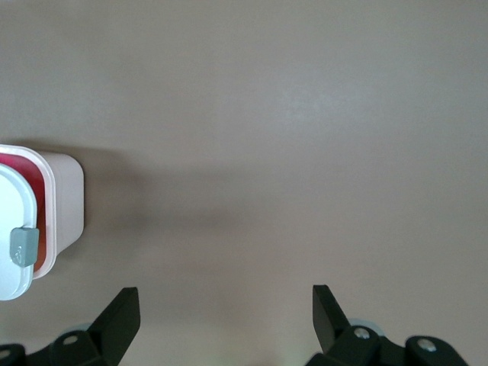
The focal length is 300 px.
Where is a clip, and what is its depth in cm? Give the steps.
Position in the image: (23, 246)
Edge pixels: (22, 267), (24, 227)
Size in pixels = √((24 − 22)² + (267 − 227)²) = 40 px
Actual size ≈ 6.5 cm
Depth = focal length × actual size / size in pixels = 300 × 6.5 / 40 = 48.8 cm
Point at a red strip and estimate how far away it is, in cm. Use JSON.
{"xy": [34, 183], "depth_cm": 48.2}
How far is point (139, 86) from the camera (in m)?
0.59
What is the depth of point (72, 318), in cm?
69.3
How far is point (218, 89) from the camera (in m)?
0.59
